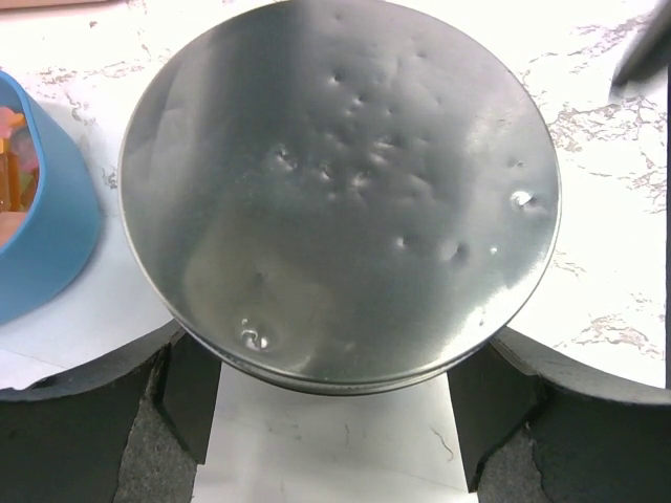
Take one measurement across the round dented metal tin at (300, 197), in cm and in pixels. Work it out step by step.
Actual span ≈ 8.1 cm
Endpoints: (121, 197), (560, 197)
Span in the image = 560 - 121 = 439 px
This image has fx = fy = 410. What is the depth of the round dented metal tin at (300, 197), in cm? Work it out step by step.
Depth = focal length × actual span / span in the image = 410 × 8.1 / 439 = 7.6 cm
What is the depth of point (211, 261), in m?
0.07
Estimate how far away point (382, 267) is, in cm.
7.1
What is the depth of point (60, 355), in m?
0.17
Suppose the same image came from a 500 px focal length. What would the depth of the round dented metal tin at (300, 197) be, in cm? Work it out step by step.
Depth = focal length × actual span / span in the image = 500 × 8.1 / 439 = 9.2 cm
